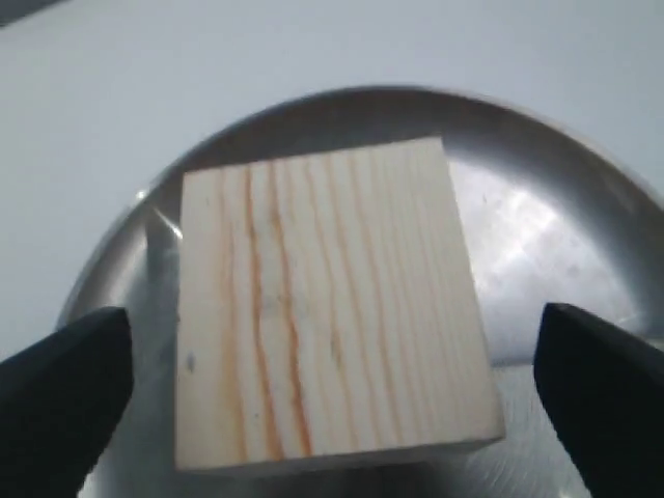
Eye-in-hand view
Question: Side offset from my fingertips to the plate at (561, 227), in cm? No need to be exact. Use signs: + is left.
Answer: -10

